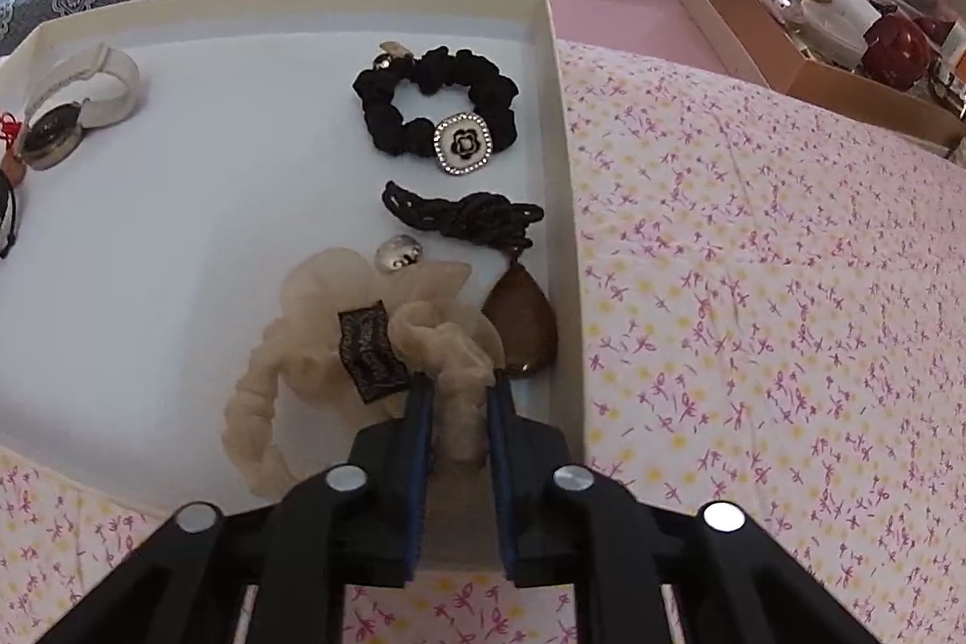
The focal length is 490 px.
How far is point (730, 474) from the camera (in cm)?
12.9
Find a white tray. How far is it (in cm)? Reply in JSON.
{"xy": [126, 309], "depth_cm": 15.1}
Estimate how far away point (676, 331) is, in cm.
15.6
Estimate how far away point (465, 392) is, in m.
0.110
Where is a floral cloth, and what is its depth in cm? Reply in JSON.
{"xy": [816, 335], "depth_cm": 15.5}
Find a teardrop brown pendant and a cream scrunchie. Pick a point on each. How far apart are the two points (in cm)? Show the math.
Teardrop brown pendant: pixel (518, 309), depth ≈ 14.6 cm
Cream scrunchie: pixel (443, 338), depth ≈ 11.9 cm
Gap across the image ≈ 2.2 cm
Depth gap = 14.6 - 11.9 = 2.7 cm
Straight-line distance = sqrt(gap across the image^2 + depth gap^2) = sqrt(2.2^2 + 2.7^2) = 3.5 cm
